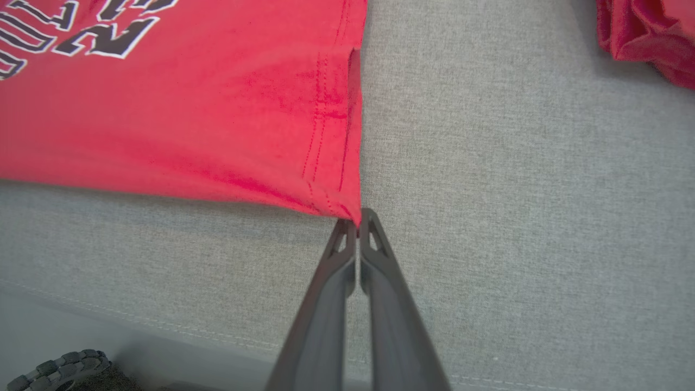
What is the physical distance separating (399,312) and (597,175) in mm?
174

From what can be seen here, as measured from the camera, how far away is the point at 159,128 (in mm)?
161

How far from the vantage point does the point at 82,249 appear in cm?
18.4

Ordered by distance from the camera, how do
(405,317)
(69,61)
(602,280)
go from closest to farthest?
(405,317)
(602,280)
(69,61)

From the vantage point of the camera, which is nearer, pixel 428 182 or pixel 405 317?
pixel 405 317

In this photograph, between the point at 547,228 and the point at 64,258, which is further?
the point at 64,258

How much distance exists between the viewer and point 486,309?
6.12 inches

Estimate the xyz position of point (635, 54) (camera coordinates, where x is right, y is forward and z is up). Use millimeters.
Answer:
(172, 148, 84)

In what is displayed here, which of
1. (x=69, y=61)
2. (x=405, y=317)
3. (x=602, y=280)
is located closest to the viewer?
(x=405, y=317)

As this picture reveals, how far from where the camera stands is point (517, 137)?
0.542 feet

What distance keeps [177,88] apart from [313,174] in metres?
0.106

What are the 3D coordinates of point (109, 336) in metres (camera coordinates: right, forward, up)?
(-0.173, 0.186, -0.103)

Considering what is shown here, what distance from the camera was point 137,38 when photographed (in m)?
0.176

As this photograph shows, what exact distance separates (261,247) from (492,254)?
141 millimetres

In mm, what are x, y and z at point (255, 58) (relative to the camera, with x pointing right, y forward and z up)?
(-58, 168, 86)

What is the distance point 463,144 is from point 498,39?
0.082m

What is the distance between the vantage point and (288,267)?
0.168 metres

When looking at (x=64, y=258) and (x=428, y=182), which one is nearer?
(x=428, y=182)

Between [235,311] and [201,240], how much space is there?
0.169 ft

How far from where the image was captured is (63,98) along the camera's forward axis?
0.550ft

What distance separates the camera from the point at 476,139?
0.166 meters

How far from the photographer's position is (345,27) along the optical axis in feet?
0.569

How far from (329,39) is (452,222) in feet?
0.455
